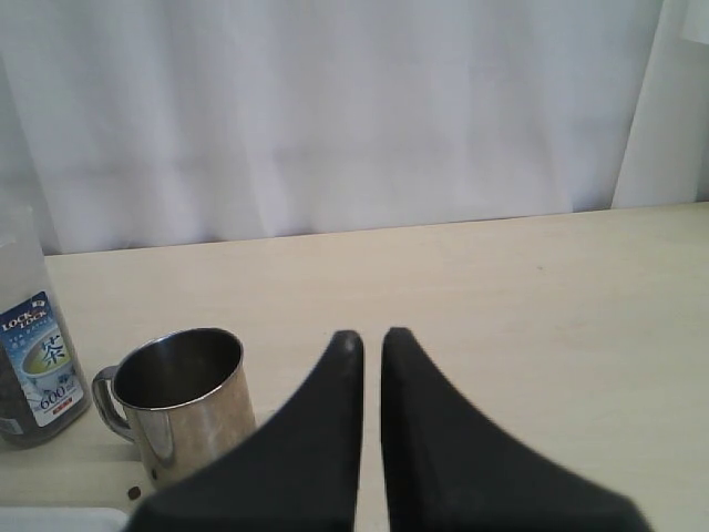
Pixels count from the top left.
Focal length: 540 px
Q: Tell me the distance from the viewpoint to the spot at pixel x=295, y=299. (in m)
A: The depth is 0.571 m.
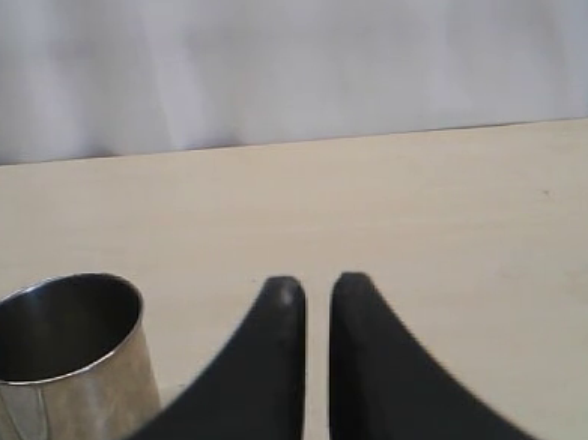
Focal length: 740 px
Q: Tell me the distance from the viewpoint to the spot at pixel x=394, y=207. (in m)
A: The depth is 0.586 m.
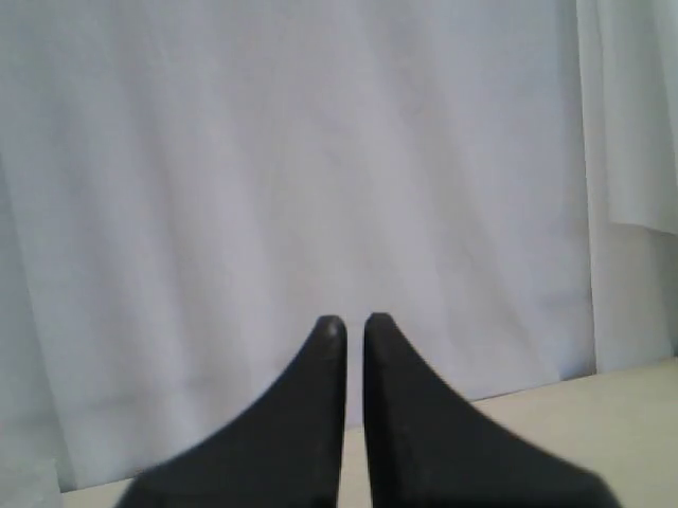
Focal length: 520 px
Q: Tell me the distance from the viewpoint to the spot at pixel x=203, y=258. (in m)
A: The depth is 0.681 m.
